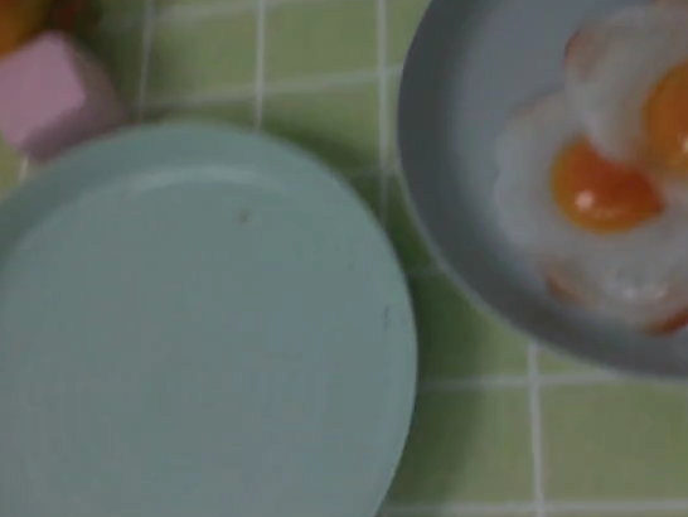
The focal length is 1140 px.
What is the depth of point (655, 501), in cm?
32.7
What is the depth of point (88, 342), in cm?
39.7
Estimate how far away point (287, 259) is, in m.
0.386
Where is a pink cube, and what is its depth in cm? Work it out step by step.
Location: (51, 90)
Endpoints: (26, 46), (75, 144)
Size in pixels = √((75 - 26)² + (144 - 46)²) = 110 px
Physical size ≈ 3.9 cm
Distance = focal length · physical size / size in pixels = 1140 · 3.9 / 110 = 40.4 cm
